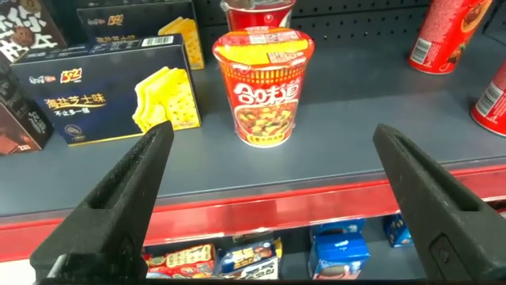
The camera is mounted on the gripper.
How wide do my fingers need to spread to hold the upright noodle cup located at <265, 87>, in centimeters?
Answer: 7.5 cm
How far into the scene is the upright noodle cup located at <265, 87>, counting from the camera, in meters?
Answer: 0.229 m
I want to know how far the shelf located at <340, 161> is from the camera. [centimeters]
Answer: 27.9 cm
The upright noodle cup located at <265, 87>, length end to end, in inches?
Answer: 4.8 in
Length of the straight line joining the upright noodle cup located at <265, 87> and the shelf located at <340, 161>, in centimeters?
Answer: 11.9 cm
